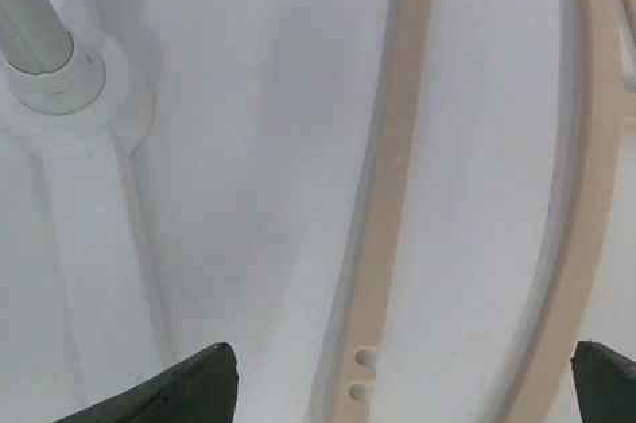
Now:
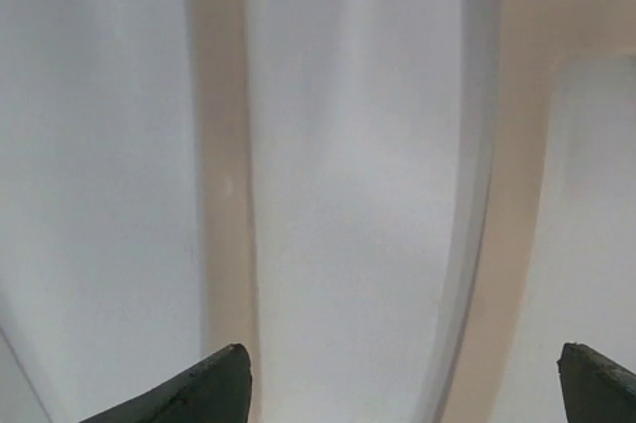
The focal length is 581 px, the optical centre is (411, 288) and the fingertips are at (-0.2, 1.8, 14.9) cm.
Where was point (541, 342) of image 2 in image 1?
[606, 304]
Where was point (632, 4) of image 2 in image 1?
out of view
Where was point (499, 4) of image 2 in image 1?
[589, 86]
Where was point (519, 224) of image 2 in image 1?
[598, 217]
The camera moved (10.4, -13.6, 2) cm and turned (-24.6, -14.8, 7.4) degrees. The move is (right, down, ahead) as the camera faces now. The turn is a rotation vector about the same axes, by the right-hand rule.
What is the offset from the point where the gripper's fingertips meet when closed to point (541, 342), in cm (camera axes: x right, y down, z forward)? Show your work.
Same point in image 1: (606, 304)
Lens distortion: small
Corrected for the turn = (606, 304) rotated by (24.6, 14.8, -7.4) degrees = (810, -22)
Disparity in y = -22 − 342 = -364 px
Pixels from centre = -22 − 288 = -310 px
Depth = (focal length × move down − pixels from centre × move ahead) ÷ disparity = (581 × (-13.6) − (-310) × 2) ÷ (-364) = (-7901.6 − (-620)) ÷ (-364) = -7281.6 ÷ (-364) = 20.0 cm
Right of the camera = (x − centre x) × depth ÷ focal length = (541 − 411) × 20.0 ÷ 581 = 4.5 cm
Down from the camera = (y − centre y) × depth ÷ focal length = (342 − 288) × 20.0 ÷ 581 = 1.9 cm
From the fingertips = (right, down, depth) − fingertips = (4.5, 1.9, 20.0) − (-0.2, 1.8, 14.9) = (4.7, 0.1, 5.1) cm
Between the fingers? no
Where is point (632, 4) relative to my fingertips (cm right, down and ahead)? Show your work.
Same point in image 1: out of view, so can't triangulate
Depth ≈ 16.0 cm
Right of the camera = (x − centre x) × depth ÷ focal length = (632 − 411) × 16.0 ÷ 581 = 6.1 cm
Down from the camera = (y − centre y) × depth ÷ focal length = (4 − 288) × 16.0 ÷ 581 = -7.8 cm
From the fingertips = (right, down, depth) − fingertips = (6.1, -7.8, 16.0) − (-0.2, 1.8, 14.9) = (6.3, -9.6, 1.1) cm
Between the fingers? no
